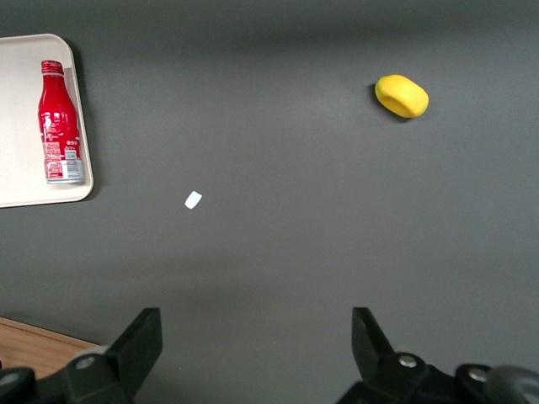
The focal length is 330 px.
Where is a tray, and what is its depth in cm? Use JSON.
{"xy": [22, 169], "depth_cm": 54.7}
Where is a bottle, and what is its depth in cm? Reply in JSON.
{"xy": [58, 122], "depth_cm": 50.2}
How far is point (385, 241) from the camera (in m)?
0.559
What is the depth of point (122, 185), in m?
0.549
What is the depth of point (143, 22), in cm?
52.0
